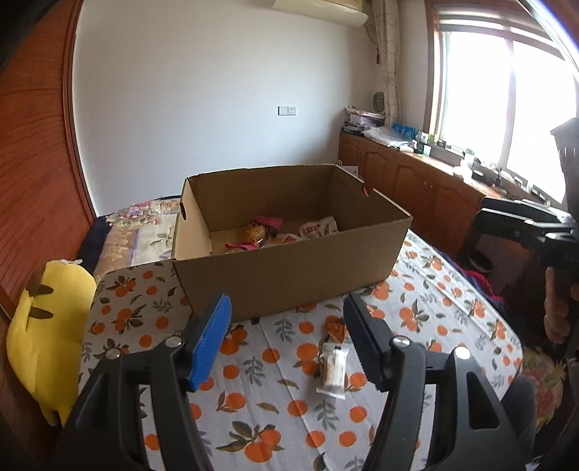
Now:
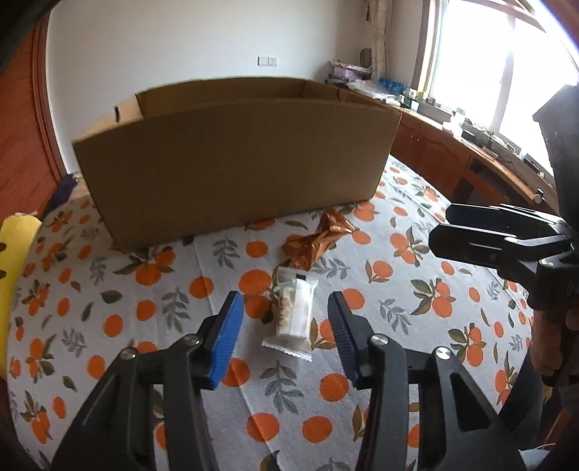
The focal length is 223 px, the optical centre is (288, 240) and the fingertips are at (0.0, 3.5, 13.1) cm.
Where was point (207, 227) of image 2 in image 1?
[268, 311]
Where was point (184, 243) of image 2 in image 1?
[252, 322]
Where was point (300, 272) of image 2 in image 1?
[337, 345]
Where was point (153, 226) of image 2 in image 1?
[231, 313]
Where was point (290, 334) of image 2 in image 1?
[333, 385]
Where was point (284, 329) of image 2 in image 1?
[329, 381]
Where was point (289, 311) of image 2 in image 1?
[331, 371]
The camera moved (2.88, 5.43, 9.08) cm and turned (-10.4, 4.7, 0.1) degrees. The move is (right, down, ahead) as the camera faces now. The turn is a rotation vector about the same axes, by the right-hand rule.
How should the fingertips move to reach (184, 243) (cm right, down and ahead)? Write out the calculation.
Same point in image 1: (252, 322)
Lens distortion: too large to triangulate
Depth ≈ 19.5 cm
Right of the camera ≈ -9.8 cm
Down from the camera ≈ 0.3 cm
From the fingertips = (right, down, depth) - fingertips = (-9.8, 0.3, 19.5) - (0.0, 3.5, 13.1) = (-9.8, -3.2, 6.4) cm
Between the fingers? no
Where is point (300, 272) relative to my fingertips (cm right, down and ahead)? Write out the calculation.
Same point in image 1: (337, 345)
Lens distortion: too large to triangulate
Depth ≈ 17.6 cm
Right of the camera = (x - centre x) * depth / focal length = (300 - 288) * 17.6 / 223 = 0.9 cm
Down from the camera = (y - centre y) * depth / focal length = (272 - 240) * 17.6 / 223 = 2.5 cm
From the fingertips = (right, down, depth) - fingertips = (0.9, 2.5, 17.6) - (0.0, 3.5, 13.1) = (0.9, -1.0, 4.5) cm
Between the fingers? no
